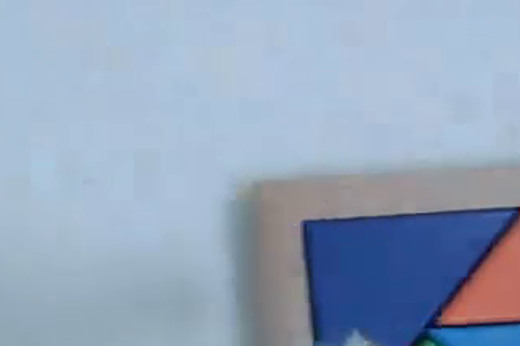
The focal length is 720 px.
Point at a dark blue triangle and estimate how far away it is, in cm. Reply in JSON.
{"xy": [385, 274], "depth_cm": 16.9}
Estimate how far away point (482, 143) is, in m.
0.174
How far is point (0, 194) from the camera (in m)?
0.179
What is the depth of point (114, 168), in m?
0.178
